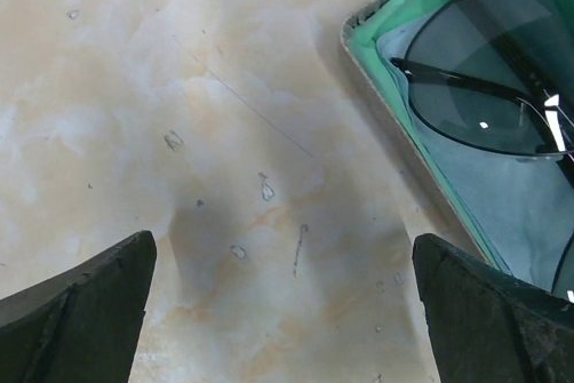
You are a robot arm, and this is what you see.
1. whats the distance gripper tips -> the sunglasses located at (517, 73)
a) 2.7 cm
b) 5.0 cm
c) 17.7 cm
d) 9.4 cm
d
2. what is distance of the case located at (366, 40) to the camera
a) 15.7 cm
b) 33.0 cm
c) 69.4 cm
a
3. The pale blue cloth located at (503, 215) within 5 cm of the fingers' ends?
a) Yes
b) No
b
4. How big is the sideways gap from the hand to the case located at (366, 40), and which way?
a) left: 2.8 cm
b) right: 2.8 cm
b
